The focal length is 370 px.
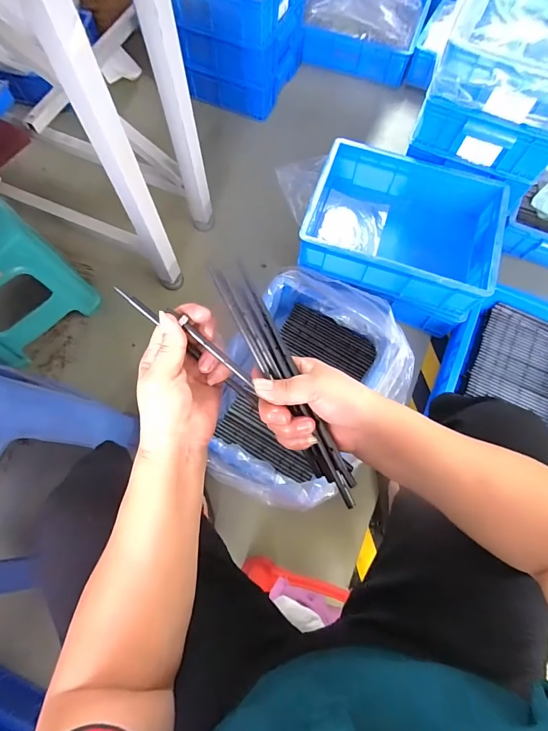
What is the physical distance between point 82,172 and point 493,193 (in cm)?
111.4

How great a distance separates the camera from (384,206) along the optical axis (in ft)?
3.079

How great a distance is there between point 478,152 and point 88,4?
1.224 meters

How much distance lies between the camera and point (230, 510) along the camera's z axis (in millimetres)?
797

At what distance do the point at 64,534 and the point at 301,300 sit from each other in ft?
2.208

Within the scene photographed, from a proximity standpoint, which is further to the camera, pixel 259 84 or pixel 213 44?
pixel 259 84

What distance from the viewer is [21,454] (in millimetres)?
845

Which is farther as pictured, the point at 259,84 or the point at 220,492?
the point at 259,84

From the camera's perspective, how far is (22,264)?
729 millimetres

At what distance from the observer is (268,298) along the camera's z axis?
2.750 ft

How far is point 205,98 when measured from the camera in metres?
1.035

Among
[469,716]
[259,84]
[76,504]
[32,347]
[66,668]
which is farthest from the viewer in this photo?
[259,84]

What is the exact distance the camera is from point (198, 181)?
88.5 cm

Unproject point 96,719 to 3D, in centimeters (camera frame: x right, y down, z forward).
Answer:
(-12.2, 24.3, 25.6)

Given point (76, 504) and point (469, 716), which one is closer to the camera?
point (469, 716)

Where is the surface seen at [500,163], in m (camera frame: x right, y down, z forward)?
(0.525, -0.468, 0.864)

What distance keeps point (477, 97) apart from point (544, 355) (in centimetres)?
58.6

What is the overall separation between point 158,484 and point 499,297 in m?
0.935

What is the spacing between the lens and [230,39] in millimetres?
955

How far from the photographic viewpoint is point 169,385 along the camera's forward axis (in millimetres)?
308

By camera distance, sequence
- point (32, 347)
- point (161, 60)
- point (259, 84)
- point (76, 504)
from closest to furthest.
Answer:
1. point (76, 504)
2. point (161, 60)
3. point (32, 347)
4. point (259, 84)

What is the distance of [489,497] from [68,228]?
104.2cm

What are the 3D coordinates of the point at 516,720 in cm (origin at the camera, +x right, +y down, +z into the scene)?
(11.6, 16.9, 17.7)
